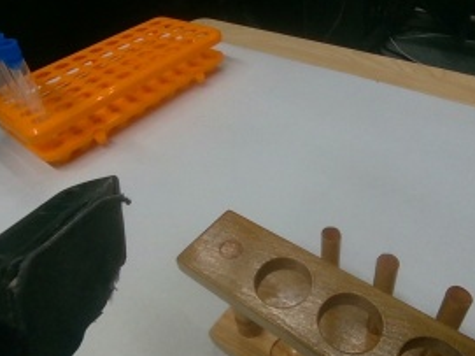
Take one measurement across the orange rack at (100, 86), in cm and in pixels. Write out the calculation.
Real size ≈ 23.8 cm
Opposite edges: (12, 134), (220, 38)
Size in pixels = √((220 - 12)² + (134 - 38)²) = 229 px
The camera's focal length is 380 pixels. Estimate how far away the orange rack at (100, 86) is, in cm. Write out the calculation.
Depth = focal length × real size / size in pixels = 380 × 23.8 / 229 = 39.5 cm
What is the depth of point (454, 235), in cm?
25.9
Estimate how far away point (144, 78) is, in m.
0.388
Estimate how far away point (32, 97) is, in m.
0.329
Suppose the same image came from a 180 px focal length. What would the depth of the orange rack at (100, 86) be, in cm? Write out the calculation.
Depth = focal length × real size / size in pixels = 180 × 23.8 / 229 = 18.7 cm
